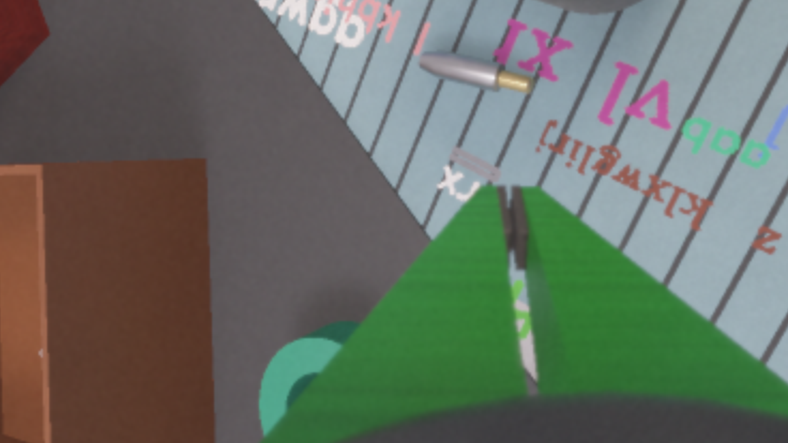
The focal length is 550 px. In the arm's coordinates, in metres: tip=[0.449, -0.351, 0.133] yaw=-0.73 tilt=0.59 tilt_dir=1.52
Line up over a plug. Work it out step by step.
Plug: at (474, 71)
Where the gripper would land: (574, 180)
Error right in the picture: about -0.031 m
Error up in the picture: about 0.034 m
Picture right, in the arm's axes = (cos(yaw), sin(yaw)) = (cos(-0.73), sin(-0.73)) = (0.745, -0.667)
Picture up, in the arm's axes = (-sin(yaw), cos(yaw)) = (0.667, 0.745)
Move = error right * picture right + error up * picture up = -0.031 * (0.745, -0.667) + 0.034 * (0.667, 0.745) = (0.000, 0.046) m
Goal = tip + move = (0.449, -0.351) + (0.000, 0.046) = (0.449, -0.305) m
Length of the move = sqrt(0.000^2 + 0.046^2) = 0.046 m
Already lined up (within 0.02 m)? 0.046 >= 0.02, so no
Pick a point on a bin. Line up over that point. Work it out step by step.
Bin: at (95, 339)
Where the gripper would land: (574, 180)
Error right in the picture: about -0.153 m
Error up in the picture: about -0.056 m
Picture right, in the arm's axes = (cos(yaw), sin(yaw)) = (cos(-0.73), sin(-0.73)) = (0.745, -0.667)
Picture up, in the arm's axes = (-sin(yaw), cos(yaw)) = (0.667, 0.745)
Move = error right * picture right + error up * picture up = -0.153 * (0.745, -0.667) + (-0.056) * (0.667, 0.745) = (-0.151, 0.060) m
Goal = tip + move = (0.449, -0.351) + (-0.151, 0.060) = (0.298, -0.291) m
Length of the move = sqrt((-0.151)^2 + 0.060^2) = 0.162 m
Already lined up (within 0.02 m)? 0.162 >= 0.02, so no
